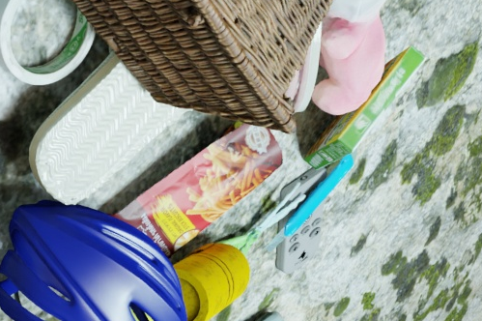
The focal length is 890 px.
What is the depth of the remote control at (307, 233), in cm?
115.9
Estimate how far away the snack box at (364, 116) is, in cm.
101.8
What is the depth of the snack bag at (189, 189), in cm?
93.5
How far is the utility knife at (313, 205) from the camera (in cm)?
111.1
